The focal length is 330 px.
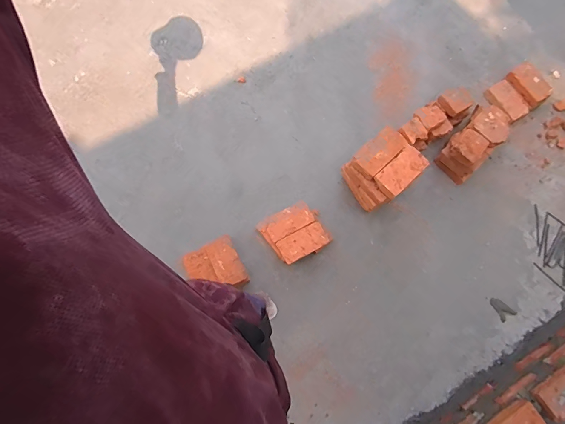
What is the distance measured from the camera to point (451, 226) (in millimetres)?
1487

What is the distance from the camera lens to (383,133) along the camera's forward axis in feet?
3.97

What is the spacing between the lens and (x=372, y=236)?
137.4cm

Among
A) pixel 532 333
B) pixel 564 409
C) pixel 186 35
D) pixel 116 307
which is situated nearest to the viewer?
pixel 116 307

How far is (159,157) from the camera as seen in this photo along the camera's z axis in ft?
4.81

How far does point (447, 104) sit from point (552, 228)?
0.71m

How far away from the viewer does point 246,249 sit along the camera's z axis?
1.41 meters

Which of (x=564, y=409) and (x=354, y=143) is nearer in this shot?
(x=564, y=409)

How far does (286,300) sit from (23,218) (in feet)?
4.21

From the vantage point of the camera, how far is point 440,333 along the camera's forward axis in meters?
1.38

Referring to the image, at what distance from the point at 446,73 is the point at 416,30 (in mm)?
276

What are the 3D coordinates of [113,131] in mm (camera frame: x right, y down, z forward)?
(-747, -355, 1481)

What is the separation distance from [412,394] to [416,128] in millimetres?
1070

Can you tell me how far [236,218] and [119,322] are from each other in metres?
1.27

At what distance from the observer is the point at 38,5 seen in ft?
5.50

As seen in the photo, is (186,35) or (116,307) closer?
(116,307)

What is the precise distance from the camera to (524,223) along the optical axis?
1.46m

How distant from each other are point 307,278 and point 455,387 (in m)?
0.70

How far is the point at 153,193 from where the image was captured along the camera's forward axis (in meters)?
1.41

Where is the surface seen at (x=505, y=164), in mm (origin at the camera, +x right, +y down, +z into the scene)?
(1033, -221, 1531)

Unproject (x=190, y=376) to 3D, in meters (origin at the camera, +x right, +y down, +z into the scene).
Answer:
(-0.059, 0.105, 0.214)

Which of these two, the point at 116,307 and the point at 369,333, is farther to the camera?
the point at 369,333

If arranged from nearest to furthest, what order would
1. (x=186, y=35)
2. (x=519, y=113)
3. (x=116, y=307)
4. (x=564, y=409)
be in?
(x=116, y=307)
(x=564, y=409)
(x=519, y=113)
(x=186, y=35)
